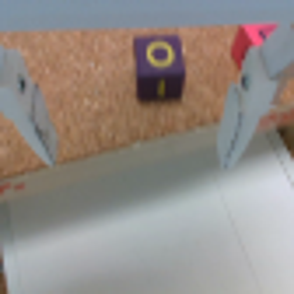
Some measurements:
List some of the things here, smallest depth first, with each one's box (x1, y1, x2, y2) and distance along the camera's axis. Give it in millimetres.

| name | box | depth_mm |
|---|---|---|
| purple cube | [133, 35, 186, 102] | 261 |
| red block | [231, 24, 276, 70] | 274 |
| white cardboard box | [0, 130, 294, 294] | 357 |

